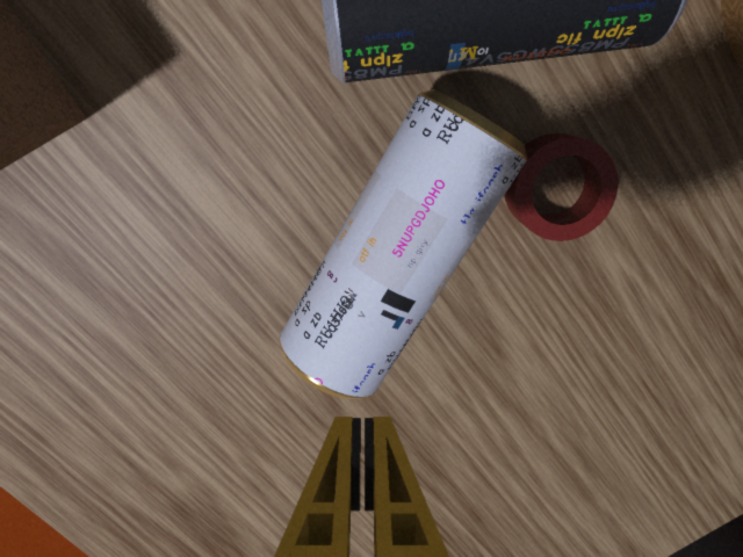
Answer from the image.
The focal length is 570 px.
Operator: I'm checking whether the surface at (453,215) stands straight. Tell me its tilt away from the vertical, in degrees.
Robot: 77 degrees
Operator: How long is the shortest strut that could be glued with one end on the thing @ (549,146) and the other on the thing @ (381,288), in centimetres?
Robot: 0.6 cm
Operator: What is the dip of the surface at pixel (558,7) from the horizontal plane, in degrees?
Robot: 22 degrees
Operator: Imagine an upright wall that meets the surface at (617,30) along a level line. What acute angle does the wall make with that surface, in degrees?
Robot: 42 degrees
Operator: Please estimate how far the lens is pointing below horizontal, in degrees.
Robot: 70 degrees
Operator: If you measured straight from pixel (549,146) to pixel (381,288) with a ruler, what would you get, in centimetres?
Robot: 9.9 cm
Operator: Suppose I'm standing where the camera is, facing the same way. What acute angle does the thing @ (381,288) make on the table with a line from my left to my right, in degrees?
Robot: 60 degrees
